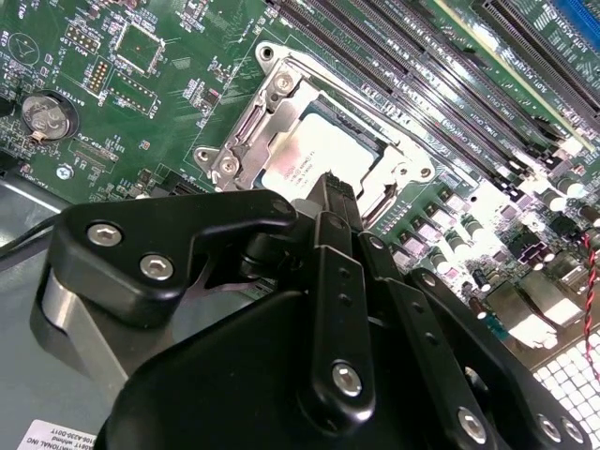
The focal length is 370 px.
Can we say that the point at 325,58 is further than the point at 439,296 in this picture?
Yes

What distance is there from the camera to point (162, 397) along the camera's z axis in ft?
0.179

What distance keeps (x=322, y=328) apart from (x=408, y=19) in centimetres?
13.2

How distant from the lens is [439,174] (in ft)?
0.605

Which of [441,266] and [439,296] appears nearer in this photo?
[439,296]

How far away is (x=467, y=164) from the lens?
18.1 centimetres

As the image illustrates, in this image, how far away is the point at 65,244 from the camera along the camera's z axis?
0.069 metres

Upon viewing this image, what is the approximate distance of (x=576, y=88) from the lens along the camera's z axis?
0.526ft

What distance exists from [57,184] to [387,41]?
17.1 cm

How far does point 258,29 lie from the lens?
0.497 feet

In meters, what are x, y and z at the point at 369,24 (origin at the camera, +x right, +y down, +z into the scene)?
(0.028, -0.080, 0.148)

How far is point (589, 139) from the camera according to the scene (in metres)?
0.176

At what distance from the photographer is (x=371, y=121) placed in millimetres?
168

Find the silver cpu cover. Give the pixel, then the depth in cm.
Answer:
[274,97], 16.2 cm

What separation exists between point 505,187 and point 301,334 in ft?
0.473

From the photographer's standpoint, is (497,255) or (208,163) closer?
(208,163)

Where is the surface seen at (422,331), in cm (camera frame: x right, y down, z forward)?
(2.8, 2.5, 8.5)

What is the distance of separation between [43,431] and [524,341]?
22.4 centimetres
